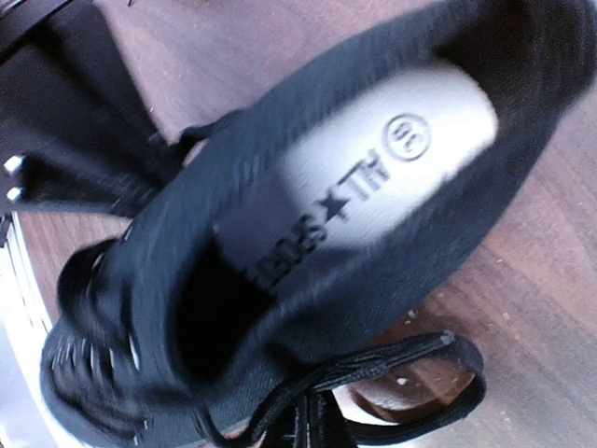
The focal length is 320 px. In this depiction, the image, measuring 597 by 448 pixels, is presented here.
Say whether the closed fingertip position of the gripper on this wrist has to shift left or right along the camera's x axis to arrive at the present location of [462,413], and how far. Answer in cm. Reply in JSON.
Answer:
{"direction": "right", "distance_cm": 6.0}

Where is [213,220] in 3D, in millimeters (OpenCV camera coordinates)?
(-19, 0, 65)

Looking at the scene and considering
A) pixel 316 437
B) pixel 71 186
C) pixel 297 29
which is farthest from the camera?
pixel 297 29

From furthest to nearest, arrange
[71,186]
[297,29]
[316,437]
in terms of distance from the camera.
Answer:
[297,29], [71,186], [316,437]

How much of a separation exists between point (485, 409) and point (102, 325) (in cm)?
13.4

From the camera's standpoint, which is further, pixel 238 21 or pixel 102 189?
pixel 238 21

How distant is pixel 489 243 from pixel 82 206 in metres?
0.14

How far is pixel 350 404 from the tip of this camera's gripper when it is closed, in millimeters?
33

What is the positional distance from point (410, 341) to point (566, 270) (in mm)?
65

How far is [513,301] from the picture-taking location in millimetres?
94

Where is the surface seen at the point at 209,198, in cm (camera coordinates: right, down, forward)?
(-2.0, -0.5, 6.5)

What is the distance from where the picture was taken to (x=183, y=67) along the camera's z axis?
0.15 metres

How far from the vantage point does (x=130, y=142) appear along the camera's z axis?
3.04 inches

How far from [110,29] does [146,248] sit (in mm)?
66

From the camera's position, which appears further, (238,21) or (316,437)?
(238,21)

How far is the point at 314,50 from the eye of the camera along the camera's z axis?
12.6 centimetres

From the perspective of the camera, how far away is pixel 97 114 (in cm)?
6.7

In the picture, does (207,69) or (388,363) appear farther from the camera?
(207,69)

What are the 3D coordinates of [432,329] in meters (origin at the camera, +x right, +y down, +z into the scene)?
(0.047, 0.039, 0.104)

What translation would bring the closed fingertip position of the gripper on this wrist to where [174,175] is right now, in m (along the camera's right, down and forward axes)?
(-0.042, -0.069, 0.001)

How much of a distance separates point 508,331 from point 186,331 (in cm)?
10.6

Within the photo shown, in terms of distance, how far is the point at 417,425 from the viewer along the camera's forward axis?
0.10 meters

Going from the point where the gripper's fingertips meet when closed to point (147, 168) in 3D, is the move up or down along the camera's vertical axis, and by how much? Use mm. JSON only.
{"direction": "up", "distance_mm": 70}

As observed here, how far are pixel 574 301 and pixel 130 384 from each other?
0.494 ft

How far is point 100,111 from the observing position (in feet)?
0.22

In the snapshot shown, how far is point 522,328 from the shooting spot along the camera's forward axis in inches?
3.59

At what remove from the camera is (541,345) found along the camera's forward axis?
0.09 m
